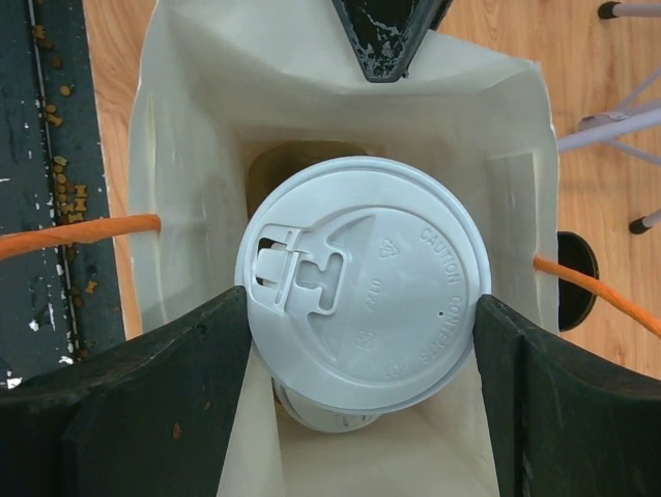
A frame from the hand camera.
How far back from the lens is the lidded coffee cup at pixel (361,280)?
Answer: 146 mm
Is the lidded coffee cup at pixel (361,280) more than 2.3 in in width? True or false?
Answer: True
